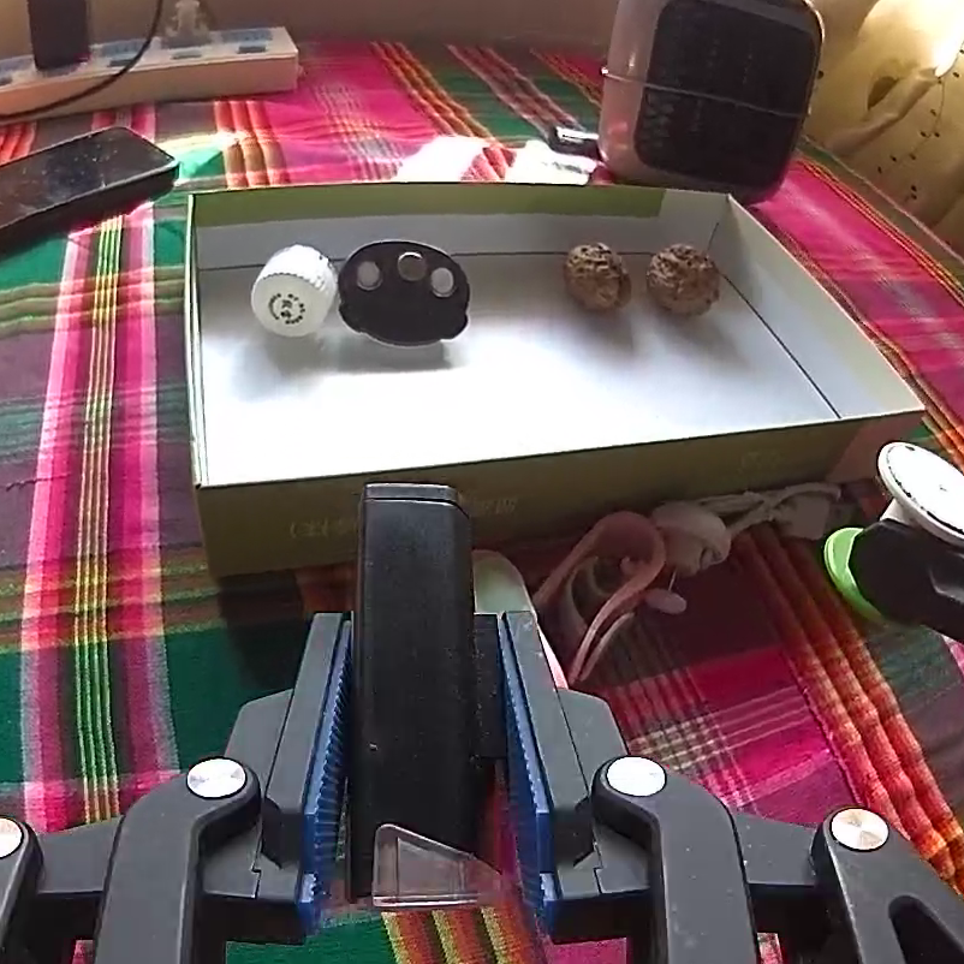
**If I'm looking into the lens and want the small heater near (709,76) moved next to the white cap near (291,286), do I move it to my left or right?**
right

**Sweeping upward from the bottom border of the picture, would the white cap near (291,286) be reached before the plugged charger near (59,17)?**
yes

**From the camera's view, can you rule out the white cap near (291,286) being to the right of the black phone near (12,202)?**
no

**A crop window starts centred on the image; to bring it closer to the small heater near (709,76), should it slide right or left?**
right

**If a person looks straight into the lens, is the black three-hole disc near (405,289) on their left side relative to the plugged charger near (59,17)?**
yes

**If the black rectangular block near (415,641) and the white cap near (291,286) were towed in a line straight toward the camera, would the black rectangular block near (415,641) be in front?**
yes

